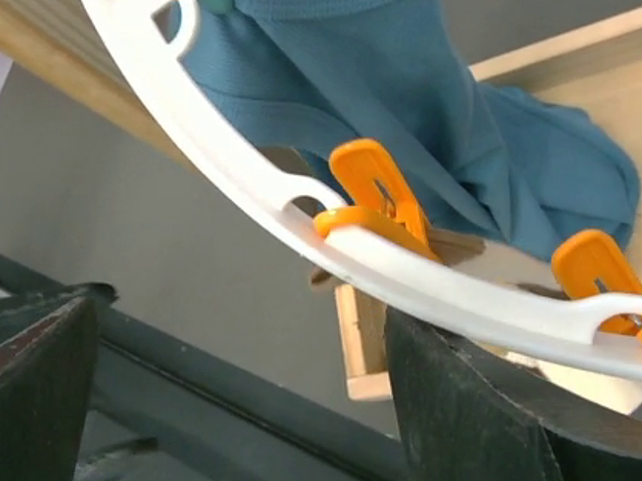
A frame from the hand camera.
**The spot at (149, 257) vs the spot at (370, 414), which is nearer the lens?**
the spot at (370, 414)

**For my depth test, please say which of the spot at (355, 229) and the spot at (143, 151) is the farther object.**
the spot at (143, 151)

**Tell me how far it is between the spot at (355, 229) and the spot at (143, 151).**
~58.3cm

**hey which is further back, the spot at (40, 231) or the spot at (384, 424)**
the spot at (40, 231)

**Taking depth into account, what's the distance between the spot at (370, 414) and the spot at (149, 257)?**
~28.4cm

